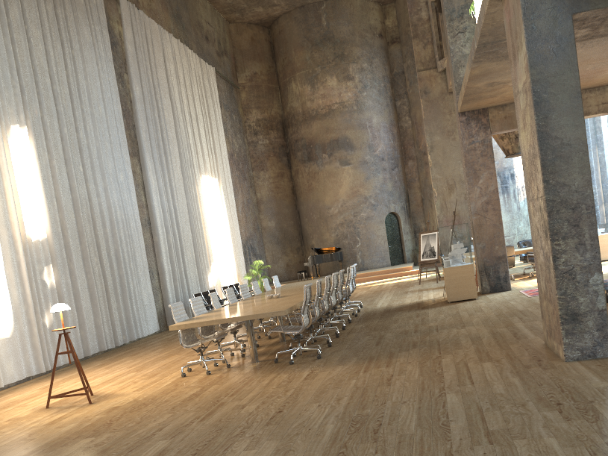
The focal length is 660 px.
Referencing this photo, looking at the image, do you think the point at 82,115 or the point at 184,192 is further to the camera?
the point at 184,192

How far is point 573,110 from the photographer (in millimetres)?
6298

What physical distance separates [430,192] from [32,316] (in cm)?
2010

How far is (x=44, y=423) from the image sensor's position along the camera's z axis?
7215 mm

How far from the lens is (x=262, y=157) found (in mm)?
29130

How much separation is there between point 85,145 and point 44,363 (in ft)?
16.5

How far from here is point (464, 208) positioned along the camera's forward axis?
816 inches

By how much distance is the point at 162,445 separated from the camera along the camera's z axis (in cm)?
546

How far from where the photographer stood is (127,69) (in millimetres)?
17517

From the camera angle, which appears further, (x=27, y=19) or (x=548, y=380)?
(x=27, y=19)

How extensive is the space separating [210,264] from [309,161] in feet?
30.6

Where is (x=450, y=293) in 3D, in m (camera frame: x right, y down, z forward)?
(2.95, 1.32, 13.08)

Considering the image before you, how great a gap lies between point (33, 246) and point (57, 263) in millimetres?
636

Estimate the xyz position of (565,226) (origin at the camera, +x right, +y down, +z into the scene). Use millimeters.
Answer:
(2514, -14, 6289)

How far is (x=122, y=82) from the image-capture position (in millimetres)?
17255

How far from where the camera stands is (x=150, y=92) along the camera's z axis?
60.8 ft

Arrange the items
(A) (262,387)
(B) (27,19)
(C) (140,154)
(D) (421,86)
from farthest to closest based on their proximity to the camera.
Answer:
1. (D) (421,86)
2. (C) (140,154)
3. (B) (27,19)
4. (A) (262,387)

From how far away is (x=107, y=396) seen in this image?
27.4ft

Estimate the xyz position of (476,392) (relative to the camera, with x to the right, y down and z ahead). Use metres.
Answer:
(1.52, 1.44, 5.63)

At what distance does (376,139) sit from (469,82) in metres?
17.0

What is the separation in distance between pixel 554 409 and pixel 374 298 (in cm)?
1212

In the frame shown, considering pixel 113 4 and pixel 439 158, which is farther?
pixel 439 158

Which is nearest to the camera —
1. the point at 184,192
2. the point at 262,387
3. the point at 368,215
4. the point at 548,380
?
the point at 548,380
